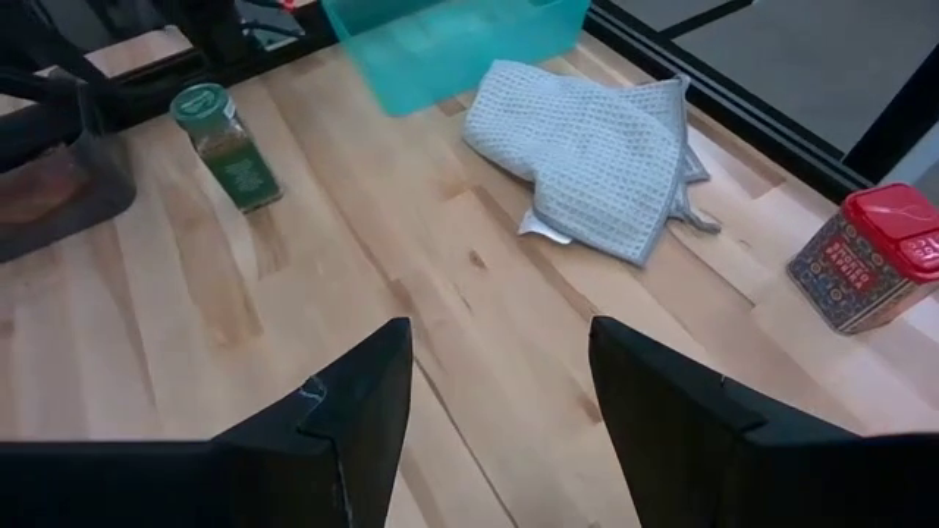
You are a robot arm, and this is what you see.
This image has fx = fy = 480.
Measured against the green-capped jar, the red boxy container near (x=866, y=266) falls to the right in the image.
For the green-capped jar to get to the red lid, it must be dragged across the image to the right.
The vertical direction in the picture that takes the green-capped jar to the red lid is down.
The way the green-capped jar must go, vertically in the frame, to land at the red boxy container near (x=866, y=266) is down.
